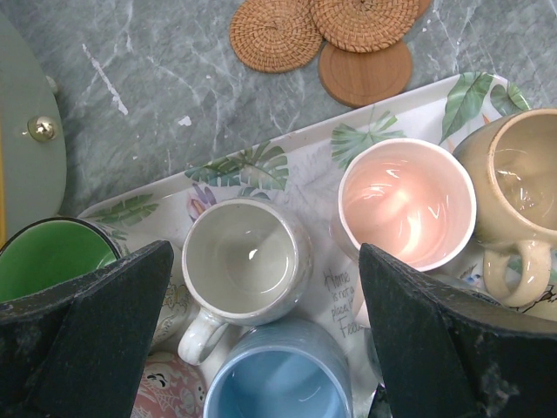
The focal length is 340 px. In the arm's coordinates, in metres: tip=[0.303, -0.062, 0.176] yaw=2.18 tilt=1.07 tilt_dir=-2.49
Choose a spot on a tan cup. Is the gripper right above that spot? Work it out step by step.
Tan cup: pixel (509, 157)
Going straight down, the gripper lands at: (291, 263)
Offset right in the picture: about 0.177 m
Offset up in the picture: about 0.088 m
Picture right, in the arm's axes = (cos(yaw), sin(yaw)) = (cos(2.18), sin(2.18)) = (-0.572, 0.820)
Picture up, in the arm's axes = (-sin(yaw), cos(yaw)) = (-0.820, -0.572)
Move = offset right * picture right + offset up * picture up = 0.177 * (-0.572, 0.820) + 0.088 * (-0.820, -0.572) = (-0.173, 0.095) m
New position = tip + move = (0.303, -0.062) + (-0.173, 0.095) = (0.130, 0.033) m
Length of the move = sqrt((-0.173)^2 + 0.095^2) = 0.197 m
Lined up (within 0.02 m)? 0.197 >= 0.02, so no
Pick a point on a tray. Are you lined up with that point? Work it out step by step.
Tray: pixel (294, 170)
Going straight down, the gripper lands at: (291, 263)
Offset right in the picture: about -0.002 m
Offset up in the picture: about 0.090 m
Picture right, in the arm's axes = (cos(yaw), sin(yaw)) = (cos(2.18), sin(2.18)) = (-0.572, 0.820)
Picture up, in the arm's axes = (-sin(yaw), cos(yaw)) = (-0.820, -0.572)
Move = offset right * picture right + offset up * picture up = -0.002 * (-0.572, 0.820) + 0.090 * (-0.820, -0.572) = (-0.073, -0.053) m
New position = tip + move = (0.303, -0.062) + (-0.073, -0.053) = (0.230, -0.115) m
Length of the move = sqrt((-0.073)^2 + (-0.053)^2) = 0.090 m
Lined up (within 0.02 m)? 0.090 >= 0.02, so no
